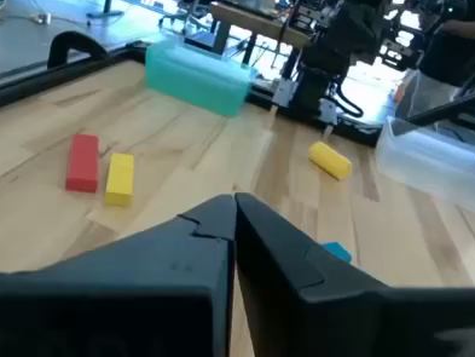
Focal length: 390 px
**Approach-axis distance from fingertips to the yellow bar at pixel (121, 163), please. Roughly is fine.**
It's 29 cm.

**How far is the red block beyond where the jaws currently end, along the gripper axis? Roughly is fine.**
The red block: 29 cm.

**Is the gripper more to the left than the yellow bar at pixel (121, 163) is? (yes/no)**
No

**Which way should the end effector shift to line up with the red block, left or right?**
Pretty sure it's left.

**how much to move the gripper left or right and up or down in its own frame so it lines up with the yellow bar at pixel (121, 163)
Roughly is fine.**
Shift 9 cm to the left and 11 cm down.

